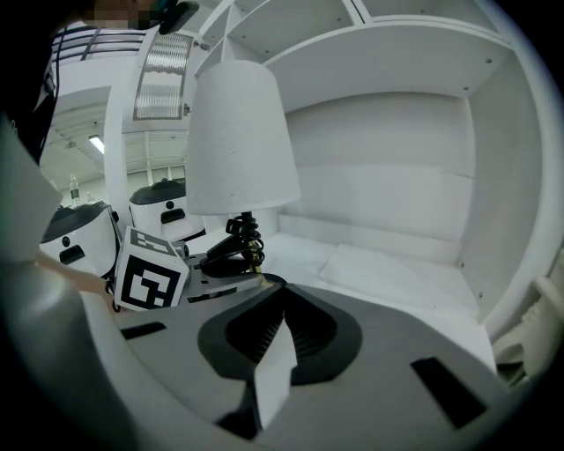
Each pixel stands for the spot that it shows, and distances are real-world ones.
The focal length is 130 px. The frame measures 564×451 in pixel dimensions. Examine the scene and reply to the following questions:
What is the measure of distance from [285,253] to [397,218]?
35.4cm

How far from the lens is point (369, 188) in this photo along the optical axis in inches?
13.51

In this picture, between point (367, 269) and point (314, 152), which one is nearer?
point (367, 269)

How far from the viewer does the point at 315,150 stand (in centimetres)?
41.3

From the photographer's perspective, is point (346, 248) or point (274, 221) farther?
point (274, 221)

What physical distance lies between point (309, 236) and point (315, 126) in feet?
1.299

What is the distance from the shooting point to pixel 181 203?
28.78 inches

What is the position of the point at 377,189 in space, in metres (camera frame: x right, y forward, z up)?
(0.265, 0.329, 0.097)

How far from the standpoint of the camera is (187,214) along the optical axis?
777 millimetres

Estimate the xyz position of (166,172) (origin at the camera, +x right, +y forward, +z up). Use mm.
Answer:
(-4192, 3591, 1824)

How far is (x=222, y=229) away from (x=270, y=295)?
616 millimetres

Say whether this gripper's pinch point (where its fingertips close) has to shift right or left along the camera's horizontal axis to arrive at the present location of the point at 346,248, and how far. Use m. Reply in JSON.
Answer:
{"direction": "right", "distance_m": 0.209}

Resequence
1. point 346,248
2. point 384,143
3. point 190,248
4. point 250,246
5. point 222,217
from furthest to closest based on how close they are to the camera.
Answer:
1. point 222,217
2. point 190,248
3. point 346,248
4. point 384,143
5. point 250,246

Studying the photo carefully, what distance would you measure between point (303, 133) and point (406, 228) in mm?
451

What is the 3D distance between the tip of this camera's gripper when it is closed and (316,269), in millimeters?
252

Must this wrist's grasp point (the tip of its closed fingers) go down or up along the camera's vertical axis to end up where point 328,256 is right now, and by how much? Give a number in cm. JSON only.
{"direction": "down", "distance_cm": 4.6}

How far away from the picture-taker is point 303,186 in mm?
487

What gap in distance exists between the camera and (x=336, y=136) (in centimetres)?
35.5

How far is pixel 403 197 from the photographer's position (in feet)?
0.953

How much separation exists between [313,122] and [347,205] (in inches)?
11.88

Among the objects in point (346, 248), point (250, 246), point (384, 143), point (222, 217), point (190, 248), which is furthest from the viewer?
point (222, 217)

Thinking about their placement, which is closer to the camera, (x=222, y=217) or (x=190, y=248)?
(x=190, y=248)

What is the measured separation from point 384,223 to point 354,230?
95 mm

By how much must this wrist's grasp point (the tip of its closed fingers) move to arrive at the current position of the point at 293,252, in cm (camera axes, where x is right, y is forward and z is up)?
(3.3, 31.6, -3.9)

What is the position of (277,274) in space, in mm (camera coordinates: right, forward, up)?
(-20, 326, -129)

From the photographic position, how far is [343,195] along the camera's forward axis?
0.401 m

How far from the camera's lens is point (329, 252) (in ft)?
1.324
